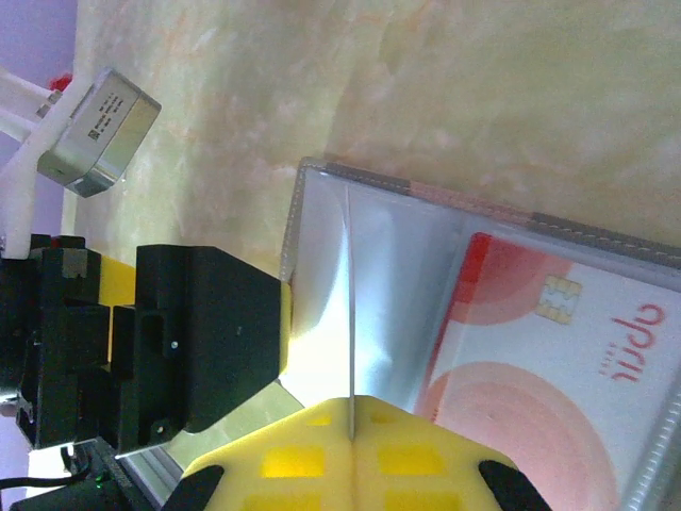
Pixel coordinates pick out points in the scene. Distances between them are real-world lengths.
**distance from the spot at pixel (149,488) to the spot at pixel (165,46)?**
Around 31.1 cm.

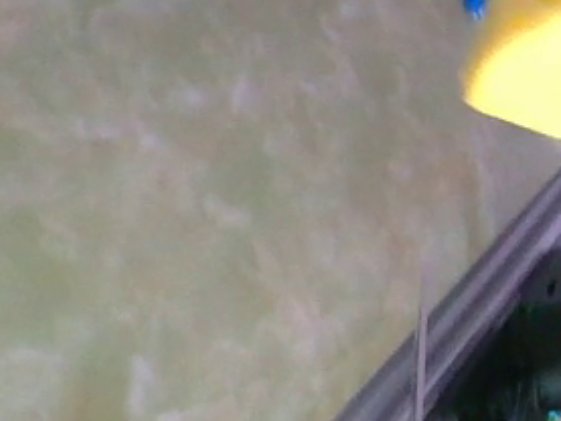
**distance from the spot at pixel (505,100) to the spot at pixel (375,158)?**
Around 28.1 cm.

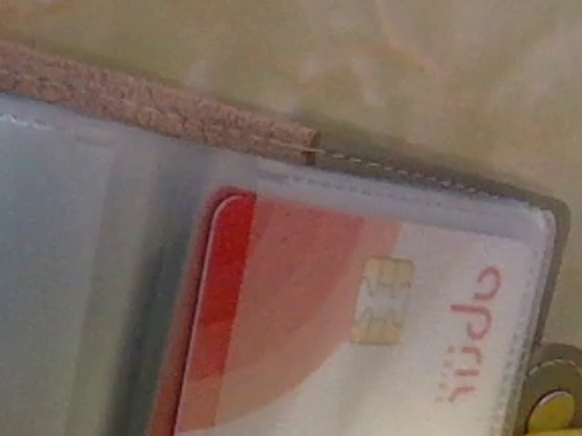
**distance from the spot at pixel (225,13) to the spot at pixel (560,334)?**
Around 8.9 cm.

